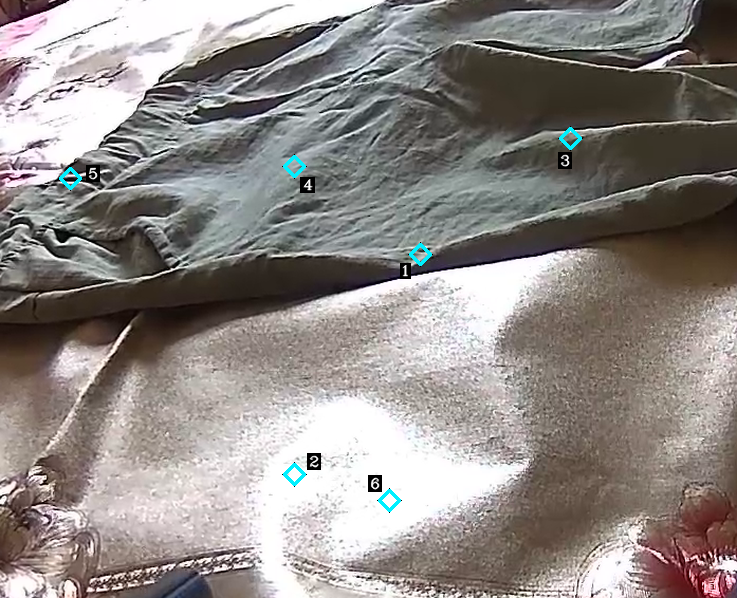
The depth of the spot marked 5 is 43.7 cm.
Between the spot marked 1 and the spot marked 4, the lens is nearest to the spot marked 1.
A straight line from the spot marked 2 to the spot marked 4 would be 18.9 cm long.
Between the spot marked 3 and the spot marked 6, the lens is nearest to the spot marked 6.
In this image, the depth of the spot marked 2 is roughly 20.3 cm.
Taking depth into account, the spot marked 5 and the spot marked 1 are 25.9 cm apart.
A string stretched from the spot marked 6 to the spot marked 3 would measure 20.6 cm.
